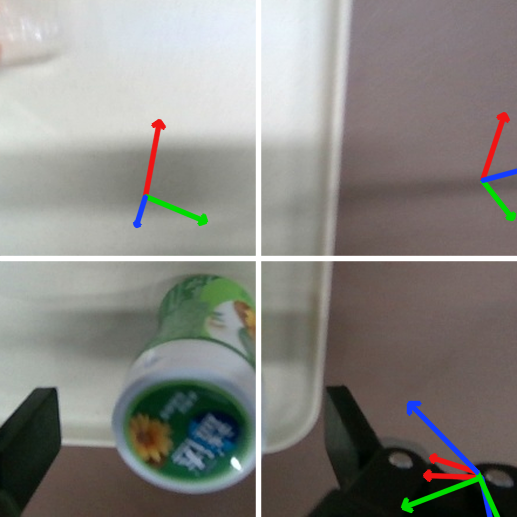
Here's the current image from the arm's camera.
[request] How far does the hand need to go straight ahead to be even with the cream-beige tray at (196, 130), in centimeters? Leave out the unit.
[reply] 6.4
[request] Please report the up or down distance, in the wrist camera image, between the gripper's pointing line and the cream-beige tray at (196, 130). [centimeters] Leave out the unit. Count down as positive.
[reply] -9.4
